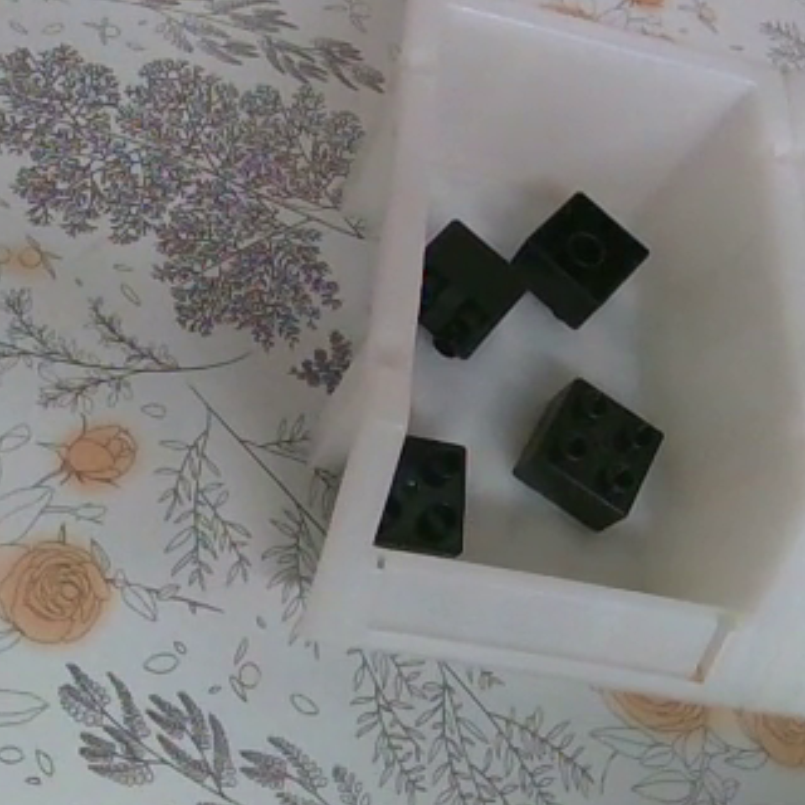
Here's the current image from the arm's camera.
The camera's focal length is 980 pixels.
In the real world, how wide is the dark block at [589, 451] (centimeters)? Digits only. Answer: 3.4
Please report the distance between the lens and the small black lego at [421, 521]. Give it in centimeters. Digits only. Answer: 27.1
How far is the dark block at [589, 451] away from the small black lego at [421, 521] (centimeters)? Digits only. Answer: 5.8
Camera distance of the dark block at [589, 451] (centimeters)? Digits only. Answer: 29.0
